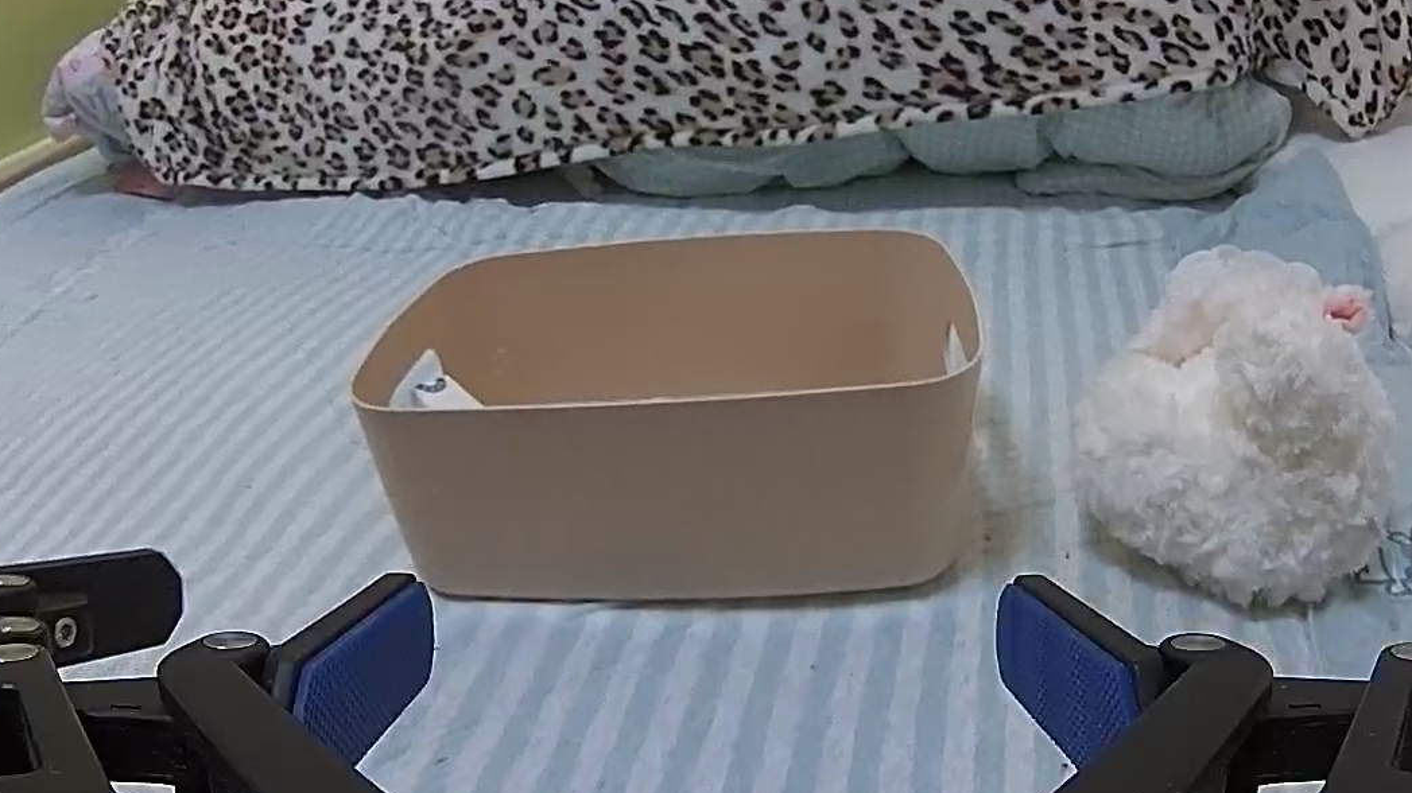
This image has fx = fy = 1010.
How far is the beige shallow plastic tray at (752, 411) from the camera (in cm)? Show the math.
Physical size ≈ 27.2 cm
Edge pixels: (365, 435), (974, 403)
Size in the image = √((974 − 365)² + (435 − 403)²) = 610 px
Distance from the camera = focal length × physical size / size in the image = 1010 × 27.2 / 610 = 45.0 cm
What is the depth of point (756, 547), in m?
0.448
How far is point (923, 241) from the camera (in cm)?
56.6
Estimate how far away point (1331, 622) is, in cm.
40.9
